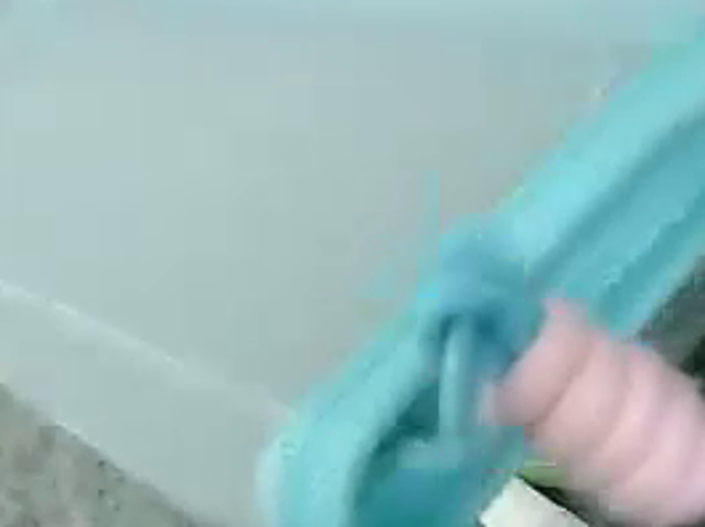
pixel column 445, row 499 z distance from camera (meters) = 0.143
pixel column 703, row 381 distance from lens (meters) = 0.144
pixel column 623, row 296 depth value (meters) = 0.167
